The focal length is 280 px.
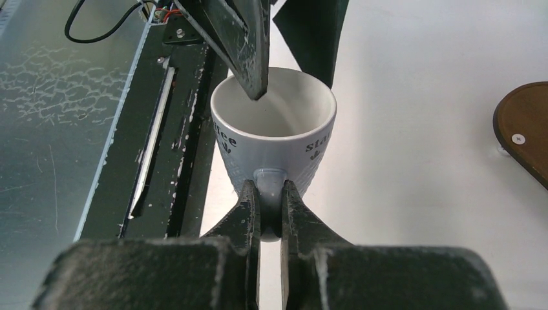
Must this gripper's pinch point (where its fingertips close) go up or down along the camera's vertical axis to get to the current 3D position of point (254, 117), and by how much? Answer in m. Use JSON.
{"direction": "up", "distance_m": 0.041}

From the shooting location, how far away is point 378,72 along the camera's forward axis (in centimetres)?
36.1

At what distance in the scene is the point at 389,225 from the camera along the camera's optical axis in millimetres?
289

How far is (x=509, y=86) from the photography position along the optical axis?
32.0 cm

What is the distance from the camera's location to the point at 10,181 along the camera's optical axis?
0.405 m

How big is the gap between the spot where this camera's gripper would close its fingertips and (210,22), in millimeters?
103

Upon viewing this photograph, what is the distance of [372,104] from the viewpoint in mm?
345

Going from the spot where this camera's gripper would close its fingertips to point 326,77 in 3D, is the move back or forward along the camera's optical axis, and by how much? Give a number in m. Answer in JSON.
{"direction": "forward", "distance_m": 0.055}

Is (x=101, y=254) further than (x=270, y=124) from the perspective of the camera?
No

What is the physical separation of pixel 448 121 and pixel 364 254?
346 millimetres

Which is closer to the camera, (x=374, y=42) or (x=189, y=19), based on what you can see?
(x=189, y=19)

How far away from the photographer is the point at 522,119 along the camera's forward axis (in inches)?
10.93

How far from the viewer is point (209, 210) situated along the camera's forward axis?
33.2cm

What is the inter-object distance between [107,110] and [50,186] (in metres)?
0.131

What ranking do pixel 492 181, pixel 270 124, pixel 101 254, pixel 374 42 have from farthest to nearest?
1. pixel 374 42
2. pixel 492 181
3. pixel 270 124
4. pixel 101 254

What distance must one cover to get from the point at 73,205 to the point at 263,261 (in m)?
0.426

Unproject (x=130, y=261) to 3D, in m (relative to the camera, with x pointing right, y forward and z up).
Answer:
(-0.017, 0.033, -0.013)

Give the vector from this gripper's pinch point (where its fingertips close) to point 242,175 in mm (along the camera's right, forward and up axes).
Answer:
(-17, 4, 5)

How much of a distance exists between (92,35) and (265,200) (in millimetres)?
560

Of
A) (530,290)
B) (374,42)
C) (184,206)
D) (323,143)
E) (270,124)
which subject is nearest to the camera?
(323,143)

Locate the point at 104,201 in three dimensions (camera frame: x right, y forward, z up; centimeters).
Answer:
(-22.4, 36.0, -6.1)

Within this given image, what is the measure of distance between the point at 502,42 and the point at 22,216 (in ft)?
2.193

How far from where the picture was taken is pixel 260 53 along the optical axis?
5.73 inches

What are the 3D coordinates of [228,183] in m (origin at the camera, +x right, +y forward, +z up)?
(-0.059, 0.341, -0.035)

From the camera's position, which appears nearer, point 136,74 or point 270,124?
point 270,124

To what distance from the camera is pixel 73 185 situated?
1.247 feet

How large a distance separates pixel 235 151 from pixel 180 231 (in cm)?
23.7
